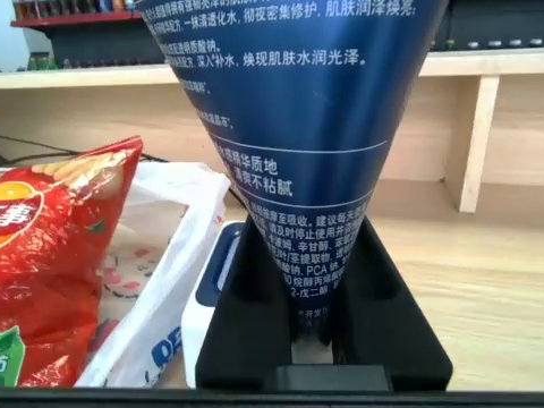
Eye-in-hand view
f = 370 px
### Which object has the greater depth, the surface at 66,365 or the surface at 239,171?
the surface at 66,365

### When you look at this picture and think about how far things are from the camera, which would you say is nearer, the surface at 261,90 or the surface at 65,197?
the surface at 261,90

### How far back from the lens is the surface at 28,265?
9.1 in

